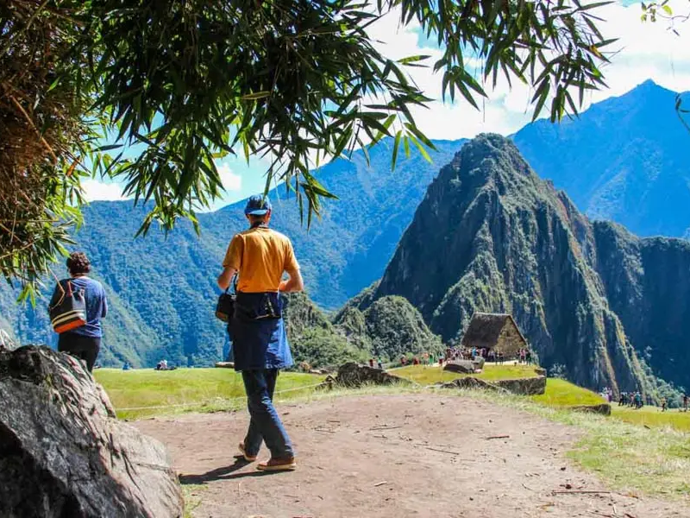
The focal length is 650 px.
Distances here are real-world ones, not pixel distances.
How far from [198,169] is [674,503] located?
463 cm

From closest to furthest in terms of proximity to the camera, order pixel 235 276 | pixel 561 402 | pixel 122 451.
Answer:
pixel 122 451 < pixel 235 276 < pixel 561 402

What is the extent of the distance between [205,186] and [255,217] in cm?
63

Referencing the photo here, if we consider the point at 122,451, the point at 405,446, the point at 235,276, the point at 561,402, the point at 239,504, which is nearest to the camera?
the point at 122,451

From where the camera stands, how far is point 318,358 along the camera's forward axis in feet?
258

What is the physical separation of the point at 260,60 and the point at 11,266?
263cm

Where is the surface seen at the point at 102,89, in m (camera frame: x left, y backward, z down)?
(1.83, -4.85, -1.28)

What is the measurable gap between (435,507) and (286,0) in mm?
4075

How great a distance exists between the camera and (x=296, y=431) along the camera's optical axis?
334 inches

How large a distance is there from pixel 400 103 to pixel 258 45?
0.92 metres

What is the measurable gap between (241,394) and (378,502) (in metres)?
13.5

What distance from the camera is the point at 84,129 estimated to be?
4.76 m

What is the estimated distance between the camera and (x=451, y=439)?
27.4 ft

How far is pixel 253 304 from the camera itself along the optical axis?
6.00 metres

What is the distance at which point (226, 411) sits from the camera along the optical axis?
11.1 m

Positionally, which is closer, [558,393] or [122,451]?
[122,451]

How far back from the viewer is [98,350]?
7.27 meters

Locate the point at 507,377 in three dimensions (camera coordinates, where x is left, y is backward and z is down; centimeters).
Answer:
(-925, -3717, 676)

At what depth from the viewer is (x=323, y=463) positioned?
663cm

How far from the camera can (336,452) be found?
23.4 feet

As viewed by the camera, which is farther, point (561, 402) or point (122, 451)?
point (561, 402)

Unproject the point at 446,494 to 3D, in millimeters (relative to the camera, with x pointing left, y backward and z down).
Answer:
(-900, -5789, 2091)
